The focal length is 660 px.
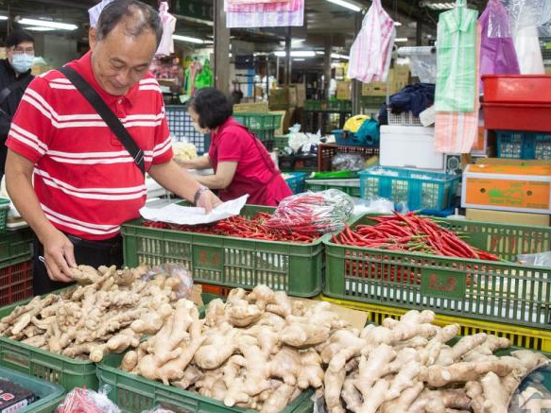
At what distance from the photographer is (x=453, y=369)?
190 cm

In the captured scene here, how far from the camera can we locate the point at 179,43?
23.0 m

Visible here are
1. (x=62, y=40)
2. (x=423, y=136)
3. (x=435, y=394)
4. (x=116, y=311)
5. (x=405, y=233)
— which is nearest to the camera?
(x=435, y=394)

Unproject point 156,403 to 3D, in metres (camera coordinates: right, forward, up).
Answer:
(-0.35, 1.91, -0.58)

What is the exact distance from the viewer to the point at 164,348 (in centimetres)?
203

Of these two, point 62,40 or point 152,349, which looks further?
point 62,40

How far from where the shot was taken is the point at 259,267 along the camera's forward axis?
2.76 metres

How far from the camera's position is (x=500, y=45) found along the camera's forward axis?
5.99m

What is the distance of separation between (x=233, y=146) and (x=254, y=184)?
0.35m

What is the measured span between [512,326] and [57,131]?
203 centimetres

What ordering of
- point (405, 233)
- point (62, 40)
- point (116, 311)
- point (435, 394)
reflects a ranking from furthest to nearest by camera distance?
point (62, 40), point (405, 233), point (116, 311), point (435, 394)

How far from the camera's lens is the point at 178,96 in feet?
40.7

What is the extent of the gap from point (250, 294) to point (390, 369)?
2.26 feet

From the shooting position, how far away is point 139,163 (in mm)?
3135

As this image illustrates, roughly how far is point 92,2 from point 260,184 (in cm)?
1096

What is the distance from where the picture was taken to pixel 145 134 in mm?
3182

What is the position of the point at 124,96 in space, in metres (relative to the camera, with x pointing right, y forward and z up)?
(-0.72, 3.05, 0.52)

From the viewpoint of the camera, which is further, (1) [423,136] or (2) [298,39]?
(2) [298,39]

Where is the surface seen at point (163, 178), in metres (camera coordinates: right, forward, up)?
(-0.60, 3.49, 0.15)

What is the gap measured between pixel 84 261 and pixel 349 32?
2344 cm

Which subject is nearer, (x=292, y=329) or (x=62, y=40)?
(x=292, y=329)

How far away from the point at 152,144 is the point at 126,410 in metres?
1.62

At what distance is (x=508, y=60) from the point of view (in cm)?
606
